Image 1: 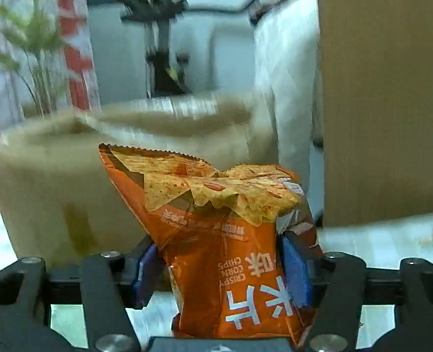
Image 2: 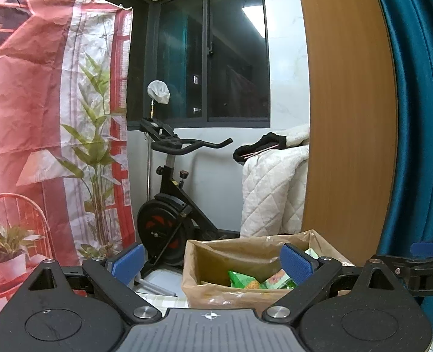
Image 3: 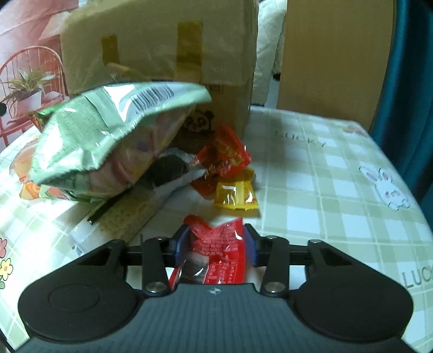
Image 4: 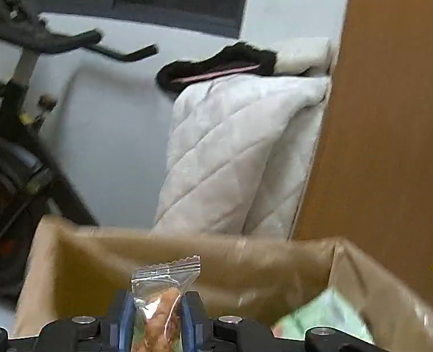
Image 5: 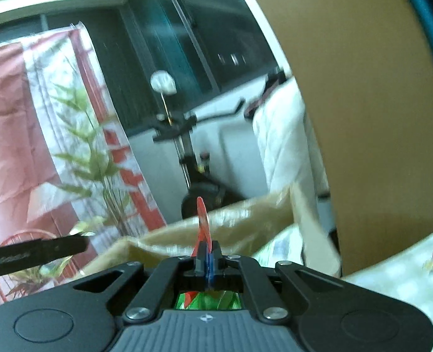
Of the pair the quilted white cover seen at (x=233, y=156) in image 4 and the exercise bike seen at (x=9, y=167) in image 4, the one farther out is the exercise bike.
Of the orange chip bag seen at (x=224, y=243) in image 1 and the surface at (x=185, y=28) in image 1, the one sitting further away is the surface at (x=185, y=28) in image 1.
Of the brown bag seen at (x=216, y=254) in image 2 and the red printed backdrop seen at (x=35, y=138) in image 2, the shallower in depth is the brown bag.
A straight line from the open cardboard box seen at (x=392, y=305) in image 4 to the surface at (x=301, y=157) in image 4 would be 0.520 metres long.
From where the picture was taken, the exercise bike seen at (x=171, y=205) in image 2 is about 1.304 metres away.
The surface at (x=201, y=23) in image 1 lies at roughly 1.483 metres from the camera.
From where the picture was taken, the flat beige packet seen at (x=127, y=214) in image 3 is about 0.166 metres away.
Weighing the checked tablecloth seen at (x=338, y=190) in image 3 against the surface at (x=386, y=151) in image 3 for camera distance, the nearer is the checked tablecloth seen at (x=338, y=190) in image 3.
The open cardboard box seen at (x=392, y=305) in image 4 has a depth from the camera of 0.330 metres.
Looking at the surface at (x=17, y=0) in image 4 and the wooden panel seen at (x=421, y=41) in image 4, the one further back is the surface at (x=17, y=0) in image 4.
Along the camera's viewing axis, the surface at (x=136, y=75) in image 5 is 1.652 metres out.
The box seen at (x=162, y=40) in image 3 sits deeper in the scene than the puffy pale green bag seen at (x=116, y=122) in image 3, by 0.056 metres.
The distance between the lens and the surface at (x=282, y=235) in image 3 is 0.173 metres.
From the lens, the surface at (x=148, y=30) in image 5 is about 1.614 metres away.
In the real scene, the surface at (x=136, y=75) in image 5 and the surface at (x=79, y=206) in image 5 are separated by 1.215 metres, point to point.
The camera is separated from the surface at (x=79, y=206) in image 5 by 0.873 metres.
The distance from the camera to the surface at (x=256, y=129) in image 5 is 0.812 metres.
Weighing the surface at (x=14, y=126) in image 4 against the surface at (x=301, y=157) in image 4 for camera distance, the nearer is the surface at (x=301, y=157) in image 4.
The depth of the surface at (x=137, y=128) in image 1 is 0.474 metres.
